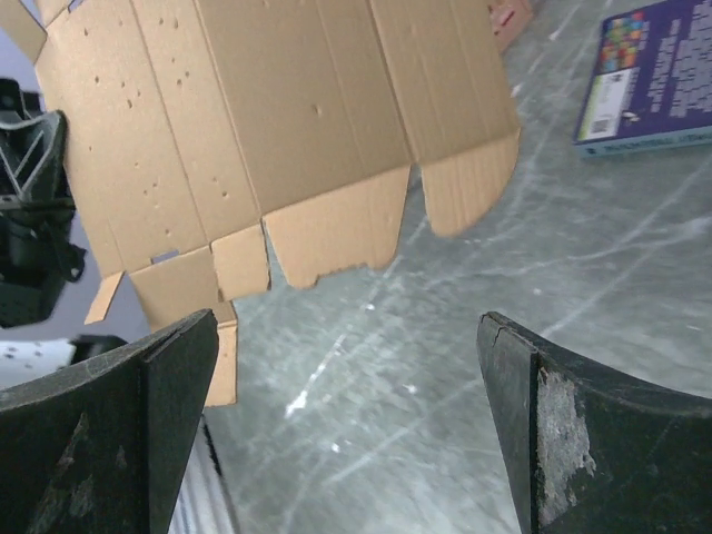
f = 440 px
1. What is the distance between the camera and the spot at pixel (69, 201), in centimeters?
37.9 centimeters
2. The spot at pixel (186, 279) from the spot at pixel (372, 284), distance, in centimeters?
22.9 centimeters
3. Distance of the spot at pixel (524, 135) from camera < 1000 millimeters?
yes
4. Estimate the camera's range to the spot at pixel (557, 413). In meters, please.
0.088 meters
